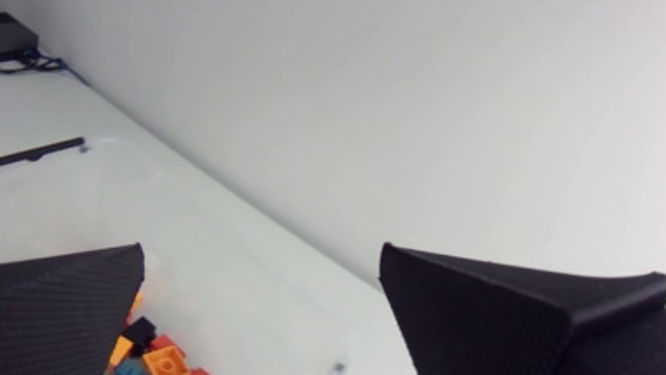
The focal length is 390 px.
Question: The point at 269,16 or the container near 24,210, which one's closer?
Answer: The container near 24,210

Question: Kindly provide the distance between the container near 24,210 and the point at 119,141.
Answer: 10.9 cm

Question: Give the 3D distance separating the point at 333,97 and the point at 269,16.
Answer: 15.3 cm

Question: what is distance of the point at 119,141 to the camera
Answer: 31.2 cm

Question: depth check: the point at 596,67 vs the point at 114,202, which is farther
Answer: The point at 596,67

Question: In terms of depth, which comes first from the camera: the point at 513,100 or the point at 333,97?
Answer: The point at 513,100

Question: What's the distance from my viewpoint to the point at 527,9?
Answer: 40.1 cm

